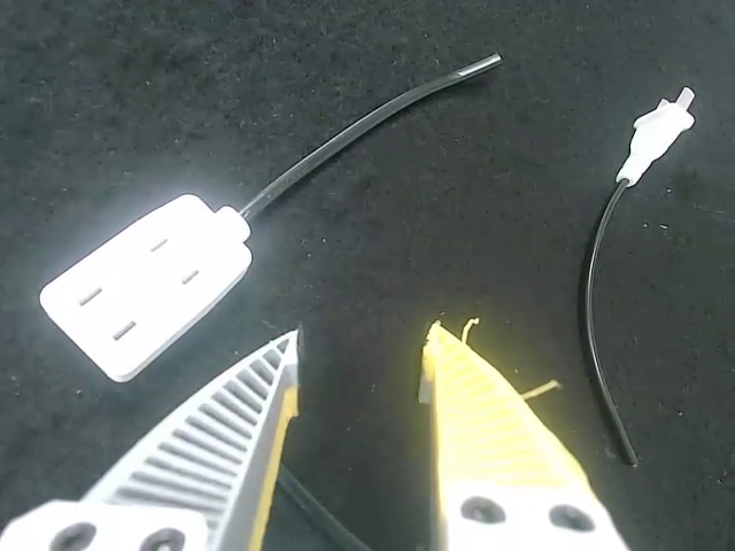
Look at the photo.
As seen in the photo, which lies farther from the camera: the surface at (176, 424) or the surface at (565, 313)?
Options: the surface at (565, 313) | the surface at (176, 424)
the surface at (565, 313)
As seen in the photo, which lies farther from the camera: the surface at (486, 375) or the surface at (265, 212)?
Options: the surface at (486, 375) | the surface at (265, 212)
the surface at (265, 212)
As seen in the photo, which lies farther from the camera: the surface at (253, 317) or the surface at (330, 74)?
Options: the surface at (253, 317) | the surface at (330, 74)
the surface at (330, 74)
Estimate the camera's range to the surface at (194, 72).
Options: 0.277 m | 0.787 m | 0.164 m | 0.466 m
0.164 m
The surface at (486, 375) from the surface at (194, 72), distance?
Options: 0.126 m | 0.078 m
0.126 m
